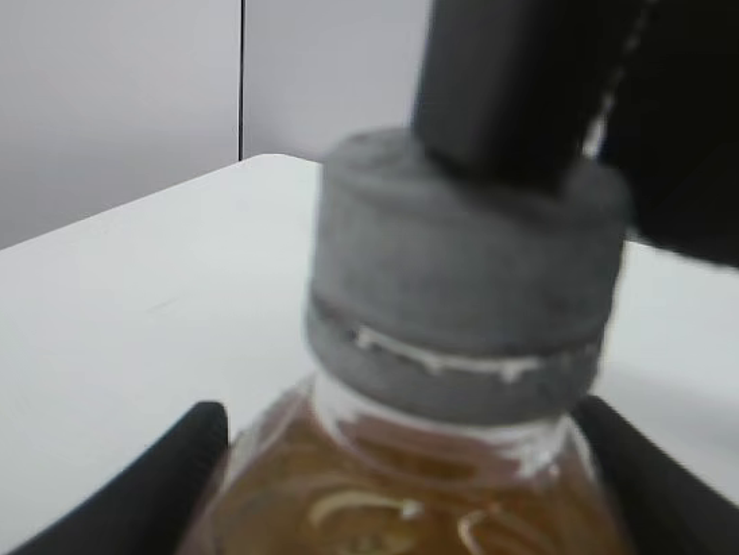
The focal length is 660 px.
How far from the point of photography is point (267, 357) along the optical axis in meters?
0.39

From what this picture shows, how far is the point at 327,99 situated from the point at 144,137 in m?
0.19

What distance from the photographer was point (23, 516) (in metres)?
0.27

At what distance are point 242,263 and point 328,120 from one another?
0.29 metres

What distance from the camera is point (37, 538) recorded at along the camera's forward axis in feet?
0.26

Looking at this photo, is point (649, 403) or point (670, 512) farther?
point (649, 403)

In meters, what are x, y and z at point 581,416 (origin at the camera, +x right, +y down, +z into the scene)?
(0.035, 0.023, 0.111)

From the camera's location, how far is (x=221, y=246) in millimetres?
515

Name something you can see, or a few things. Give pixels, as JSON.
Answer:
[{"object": "ribbed cap", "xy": [468, 278]}]

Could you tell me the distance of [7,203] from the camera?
0.57m

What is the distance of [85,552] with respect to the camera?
7.7 centimetres

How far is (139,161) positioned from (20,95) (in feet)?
0.47

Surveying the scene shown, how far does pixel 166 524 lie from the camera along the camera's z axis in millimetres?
91

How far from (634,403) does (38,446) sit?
0.31 m

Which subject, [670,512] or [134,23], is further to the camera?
[134,23]

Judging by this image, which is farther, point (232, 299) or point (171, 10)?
point (171, 10)

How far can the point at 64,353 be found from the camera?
37.4 centimetres

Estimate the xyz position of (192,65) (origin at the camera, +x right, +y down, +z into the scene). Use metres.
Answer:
(-0.186, -0.223, 0.697)
